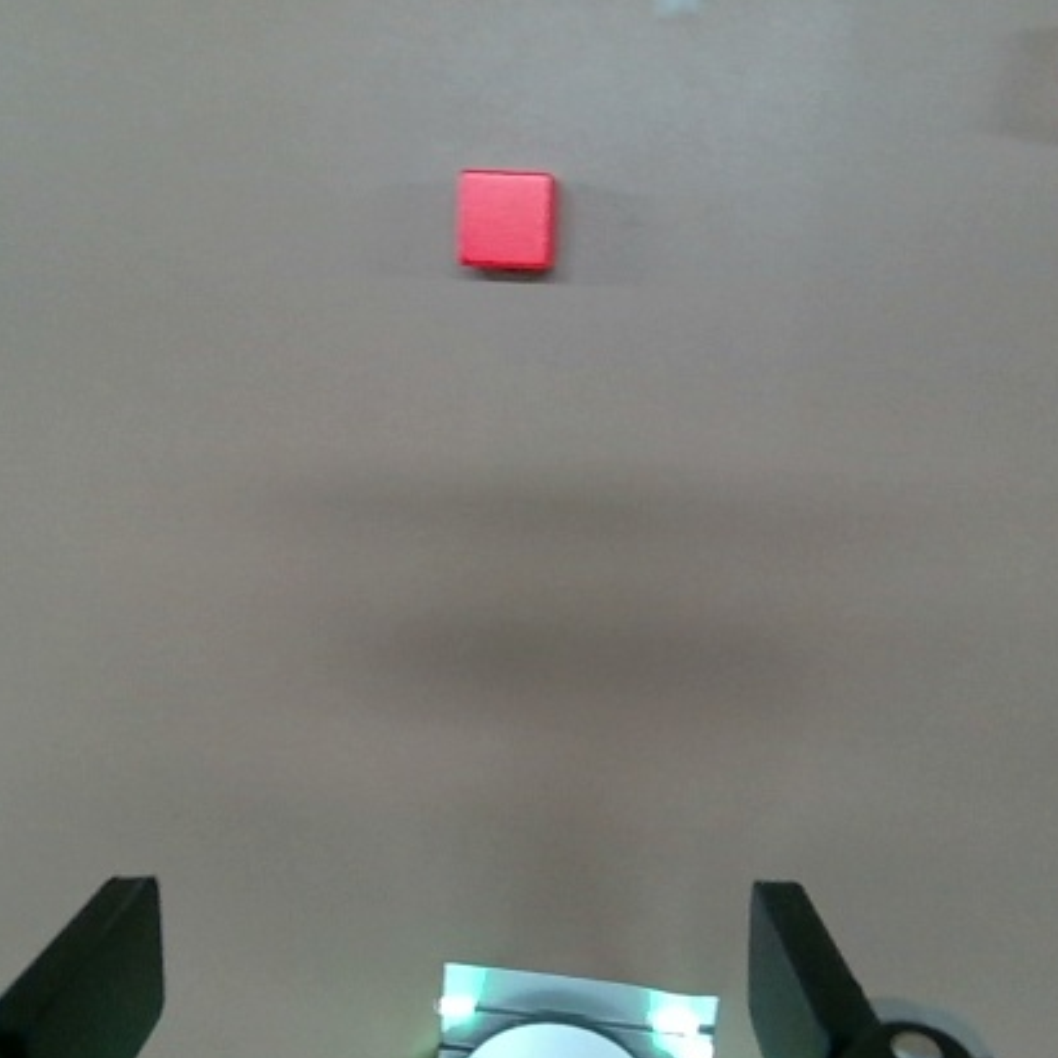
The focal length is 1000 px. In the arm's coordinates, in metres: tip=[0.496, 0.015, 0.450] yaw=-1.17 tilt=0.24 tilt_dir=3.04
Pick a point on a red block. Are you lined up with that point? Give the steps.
Red block: at (507, 218)
Spot straight below the gripper: (590, 405)
Gap right in the image ≈ -0.041 m
Gap up in the image ≈ 0.109 m
Image right, in the arm's axes = (cos(yaw), sin(yaw)) = (cos(-1.17), sin(-1.17)) = (0.390, -0.921)
Image up, in the arm's axes = (-sin(yaw), cos(yaw)) = (0.921, 0.390)
Move = gap right · image right + gap up · image up = -0.041 · (0.390, -0.921) + 0.109 · (0.921, 0.390) = (0.084, 0.080) m
Target = tip + move = (0.496, 0.015) + (0.084, 0.080) = (0.580, 0.095) m
Length of the move = √(0.084² + 0.080²) = 0.116 m
Lined up (within 0.02 m)? 0.116 ≥ 0.02, so no
